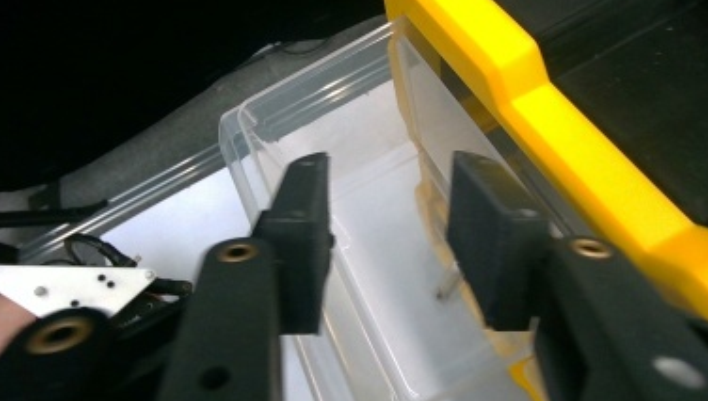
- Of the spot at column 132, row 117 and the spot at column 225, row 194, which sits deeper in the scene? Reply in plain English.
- The spot at column 132, row 117, it's more distant.
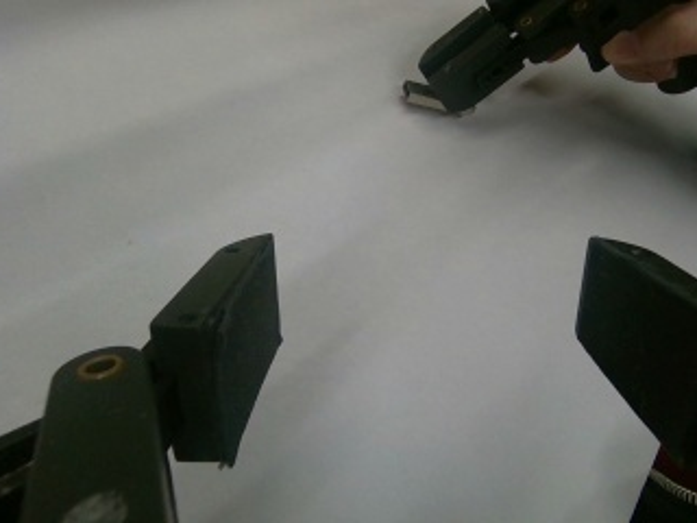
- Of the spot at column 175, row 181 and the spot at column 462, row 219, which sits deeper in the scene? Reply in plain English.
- The spot at column 462, row 219, it's more distant.
